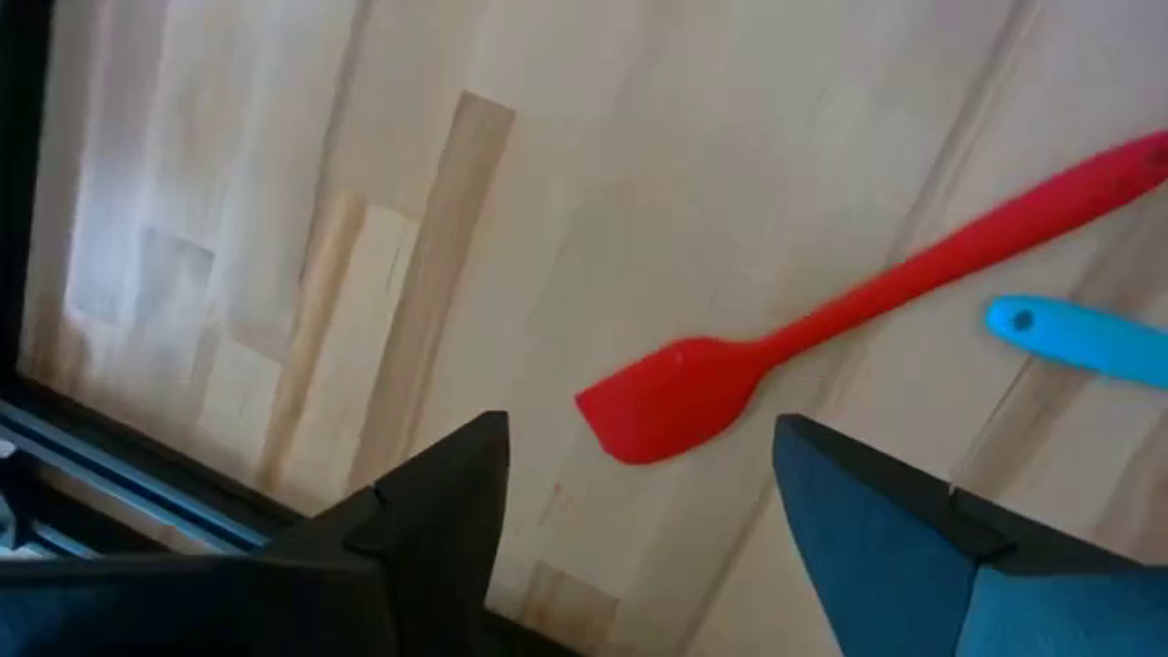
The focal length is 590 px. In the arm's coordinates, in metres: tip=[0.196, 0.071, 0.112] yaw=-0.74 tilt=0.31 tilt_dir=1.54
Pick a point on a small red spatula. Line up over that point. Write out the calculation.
Small red spatula: at (694, 400)
Where the gripper would land: (679, 351)
Gap right in the picture ~ 0.006 m
Gap up in the picture ~ -0.018 m
Picture right, in the arm's axes = (cos(yaw), sin(yaw)) = (cos(-0.74), sin(-0.74)) = (0.738, -0.674)
Picture up, in the arm's axes = (-sin(yaw), cos(yaw)) = (0.674, 0.738)
Move = gap right * picture right + gap up * picture up = 0.006 * (0.738, -0.674) + (-0.018) * (0.674, 0.738) = (-0.008, -0.017) m
Target = tip + move = (0.196, 0.071) + (-0.008, -0.017) = (0.188, 0.054) m
Length of the move = sqrt((-0.008)**2 + (-0.017)**2) = 0.019 m
Lined up already (within 0.02 m)? 0.019 < 0.02, so yes
